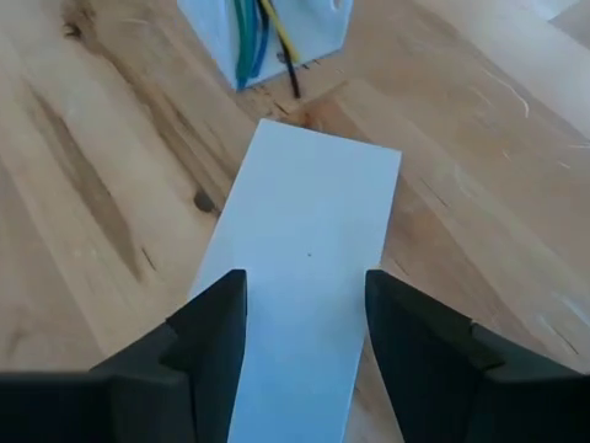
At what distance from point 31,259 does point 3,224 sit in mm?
19

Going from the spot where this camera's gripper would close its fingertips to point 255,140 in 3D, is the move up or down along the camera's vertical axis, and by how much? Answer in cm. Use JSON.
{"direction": "up", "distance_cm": 4.8}

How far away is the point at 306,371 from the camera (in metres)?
0.11

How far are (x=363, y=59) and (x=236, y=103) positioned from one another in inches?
2.26

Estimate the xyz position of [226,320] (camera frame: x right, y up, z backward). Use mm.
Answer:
(-13, -18, -72)

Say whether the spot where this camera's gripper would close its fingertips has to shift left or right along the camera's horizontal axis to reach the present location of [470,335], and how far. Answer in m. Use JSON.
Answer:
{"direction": "right", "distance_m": 0.025}

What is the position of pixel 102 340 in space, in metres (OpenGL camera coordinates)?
(-0.057, -0.035, -0.113)

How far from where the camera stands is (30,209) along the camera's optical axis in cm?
13.2

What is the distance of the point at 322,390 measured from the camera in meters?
0.11

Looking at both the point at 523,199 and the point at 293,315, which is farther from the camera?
the point at 523,199

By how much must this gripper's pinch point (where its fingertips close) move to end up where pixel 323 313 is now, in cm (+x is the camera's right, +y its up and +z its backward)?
(0.4, -0.8, -0.7)

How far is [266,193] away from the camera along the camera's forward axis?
135 millimetres

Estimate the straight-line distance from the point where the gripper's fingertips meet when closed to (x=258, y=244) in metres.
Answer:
0.03

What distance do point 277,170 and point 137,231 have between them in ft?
0.17

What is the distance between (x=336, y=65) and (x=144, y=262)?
11.0cm

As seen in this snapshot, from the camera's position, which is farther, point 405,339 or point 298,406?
point 298,406

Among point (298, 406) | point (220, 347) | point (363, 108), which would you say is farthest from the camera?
point (363, 108)

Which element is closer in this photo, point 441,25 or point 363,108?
point 363,108

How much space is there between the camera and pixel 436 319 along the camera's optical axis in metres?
0.07

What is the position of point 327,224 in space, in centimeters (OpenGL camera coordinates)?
(1.0, -0.1, -13.0)

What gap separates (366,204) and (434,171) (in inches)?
1.19

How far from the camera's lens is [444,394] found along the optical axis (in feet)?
0.23

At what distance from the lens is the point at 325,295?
4.68 inches

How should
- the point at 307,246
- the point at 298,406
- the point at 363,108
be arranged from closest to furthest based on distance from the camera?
the point at 298,406, the point at 307,246, the point at 363,108

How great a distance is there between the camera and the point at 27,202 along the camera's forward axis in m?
0.13

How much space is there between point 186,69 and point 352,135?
7.5 centimetres

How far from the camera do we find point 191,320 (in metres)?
0.07
